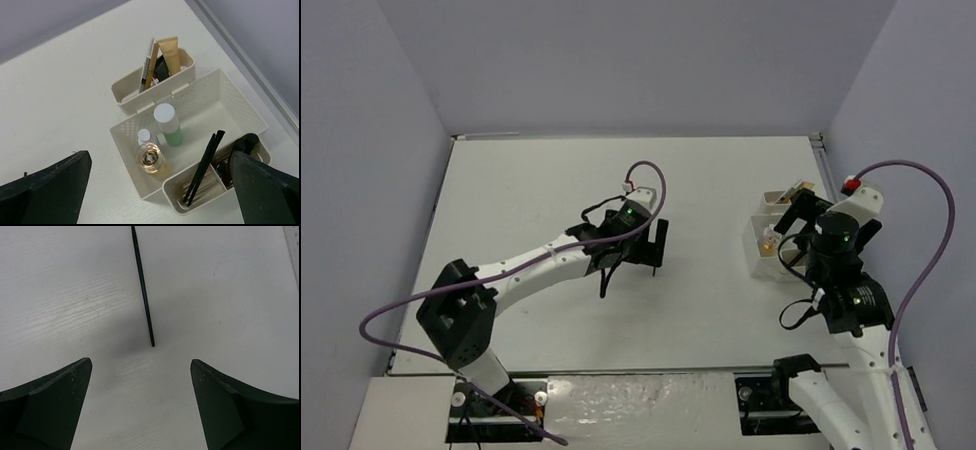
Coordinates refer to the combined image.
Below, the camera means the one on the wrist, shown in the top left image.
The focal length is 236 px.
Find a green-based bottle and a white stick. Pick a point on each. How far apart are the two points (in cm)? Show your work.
Green-based bottle: at (170, 124), depth ≈ 33.2 cm
White stick: at (146, 64), depth ≈ 33.0 cm
Difference across the image ≈ 9.0 cm
Depth difference = 33.2 − 33.0 = 0.2 cm
Distance = √(difference across the image² + depth difference²) = √(9.0² + 0.2²) = 9.0 cm
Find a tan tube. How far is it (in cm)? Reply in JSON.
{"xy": [170, 55], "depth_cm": 33.3}
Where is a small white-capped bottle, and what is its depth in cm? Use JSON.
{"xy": [144, 137], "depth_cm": 32.8}
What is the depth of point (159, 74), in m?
0.348
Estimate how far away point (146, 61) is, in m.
0.329
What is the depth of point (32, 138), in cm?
49.0
